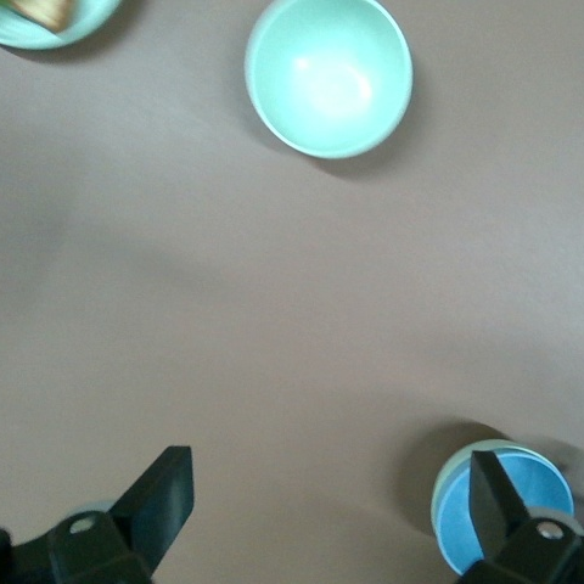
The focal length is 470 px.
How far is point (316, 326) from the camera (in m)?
0.475
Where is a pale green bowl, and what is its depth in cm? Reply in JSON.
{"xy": [329, 61], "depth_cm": 42.5}
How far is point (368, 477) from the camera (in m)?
0.499
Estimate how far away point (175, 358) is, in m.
0.480
